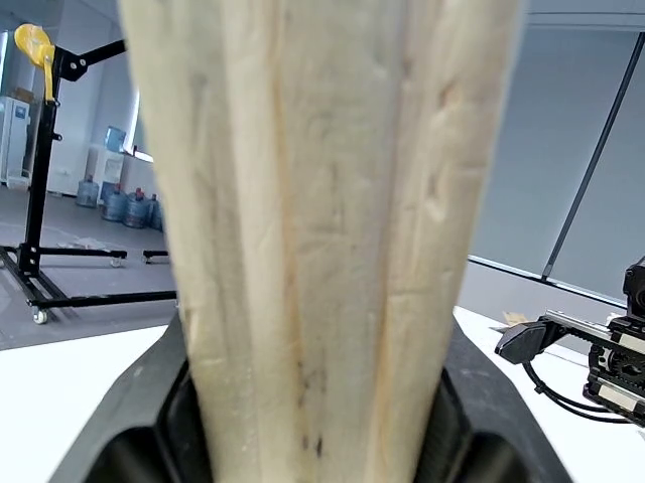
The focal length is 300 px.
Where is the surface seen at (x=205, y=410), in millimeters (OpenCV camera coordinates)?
(-23, 29, 60)

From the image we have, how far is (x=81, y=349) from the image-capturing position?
13.94 inches

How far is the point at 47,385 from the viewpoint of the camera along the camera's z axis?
290 mm

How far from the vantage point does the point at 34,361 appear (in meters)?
0.313

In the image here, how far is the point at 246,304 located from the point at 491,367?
49mm

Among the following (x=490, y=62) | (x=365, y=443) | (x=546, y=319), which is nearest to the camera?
(x=490, y=62)

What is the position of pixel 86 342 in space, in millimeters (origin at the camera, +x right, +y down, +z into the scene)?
(-284, 95, 369)

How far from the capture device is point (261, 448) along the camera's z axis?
0.062 metres

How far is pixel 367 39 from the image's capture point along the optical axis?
40 mm

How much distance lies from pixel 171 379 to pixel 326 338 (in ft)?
0.098

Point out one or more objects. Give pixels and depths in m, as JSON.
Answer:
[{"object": "held leg", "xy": [323, 202], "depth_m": 0.047}]

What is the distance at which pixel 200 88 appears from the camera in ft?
0.138

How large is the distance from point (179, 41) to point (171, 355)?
2.11 inches

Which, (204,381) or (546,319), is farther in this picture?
(546,319)

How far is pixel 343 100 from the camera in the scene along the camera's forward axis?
0.042 metres

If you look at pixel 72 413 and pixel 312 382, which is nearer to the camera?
pixel 312 382

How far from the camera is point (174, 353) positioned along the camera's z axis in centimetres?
6.2
